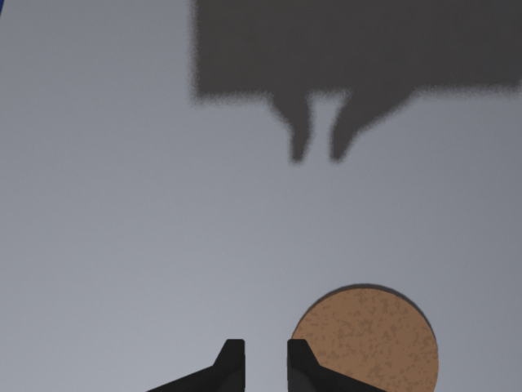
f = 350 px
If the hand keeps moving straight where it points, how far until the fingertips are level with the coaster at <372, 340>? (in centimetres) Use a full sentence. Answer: To be level with the coaster at <372, 340>, the gripper must still advance 11.4 centimetres.
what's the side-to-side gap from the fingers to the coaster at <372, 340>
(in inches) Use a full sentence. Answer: The horizontal offset in the image from the tool tip to the coaster at <372, 340> is 2.7 inches to the right.
